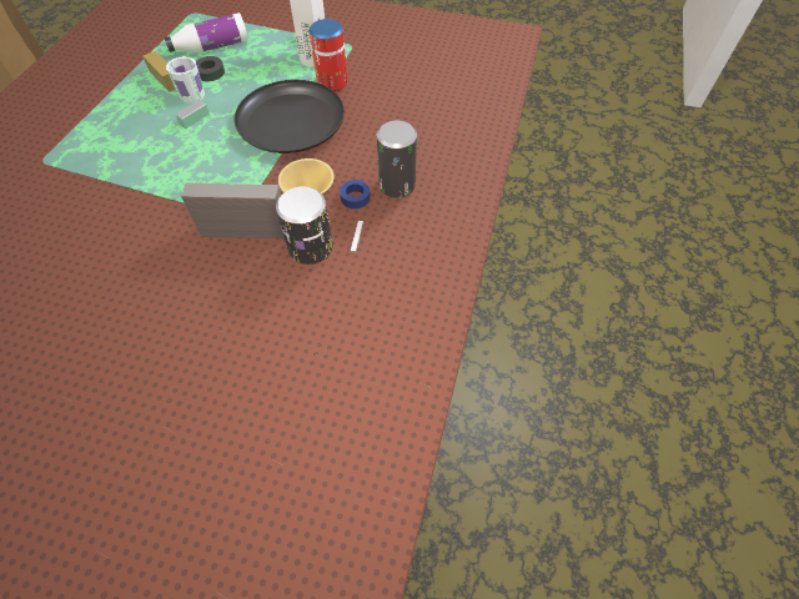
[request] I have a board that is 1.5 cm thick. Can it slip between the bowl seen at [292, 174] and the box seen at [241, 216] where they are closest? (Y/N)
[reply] Y
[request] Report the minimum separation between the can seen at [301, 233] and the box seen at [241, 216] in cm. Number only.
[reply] 0.9
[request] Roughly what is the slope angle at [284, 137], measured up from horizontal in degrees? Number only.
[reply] 0
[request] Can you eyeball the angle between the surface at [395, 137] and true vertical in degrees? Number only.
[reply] 89
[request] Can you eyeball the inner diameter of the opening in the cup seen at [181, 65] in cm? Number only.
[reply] 5.0
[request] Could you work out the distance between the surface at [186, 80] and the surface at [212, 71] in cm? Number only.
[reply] 8.9
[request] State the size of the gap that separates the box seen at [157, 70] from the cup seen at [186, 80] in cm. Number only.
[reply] 1.3
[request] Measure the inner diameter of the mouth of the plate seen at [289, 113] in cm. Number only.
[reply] 21.1
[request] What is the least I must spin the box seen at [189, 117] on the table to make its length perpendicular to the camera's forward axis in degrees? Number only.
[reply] 50
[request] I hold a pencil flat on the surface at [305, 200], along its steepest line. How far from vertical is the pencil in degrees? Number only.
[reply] 90
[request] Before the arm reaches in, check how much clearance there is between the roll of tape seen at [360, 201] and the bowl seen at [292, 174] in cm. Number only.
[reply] 2.0
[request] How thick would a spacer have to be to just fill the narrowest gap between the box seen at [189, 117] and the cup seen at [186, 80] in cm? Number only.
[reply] 2.9
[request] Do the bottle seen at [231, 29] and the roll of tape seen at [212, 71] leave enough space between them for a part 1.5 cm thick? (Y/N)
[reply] Y
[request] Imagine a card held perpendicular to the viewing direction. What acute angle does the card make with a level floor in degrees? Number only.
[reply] 32
